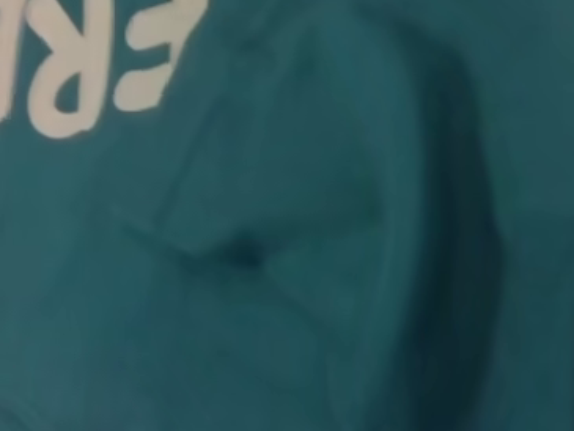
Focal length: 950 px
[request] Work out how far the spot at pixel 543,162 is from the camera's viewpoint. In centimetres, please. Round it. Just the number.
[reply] 22
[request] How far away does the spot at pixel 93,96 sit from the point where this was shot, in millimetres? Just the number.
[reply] 301
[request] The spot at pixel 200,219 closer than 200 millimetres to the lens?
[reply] no
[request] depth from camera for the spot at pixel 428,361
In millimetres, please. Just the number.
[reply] 220
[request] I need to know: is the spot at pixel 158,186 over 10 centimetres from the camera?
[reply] yes
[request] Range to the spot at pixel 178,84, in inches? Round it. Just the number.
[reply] 11
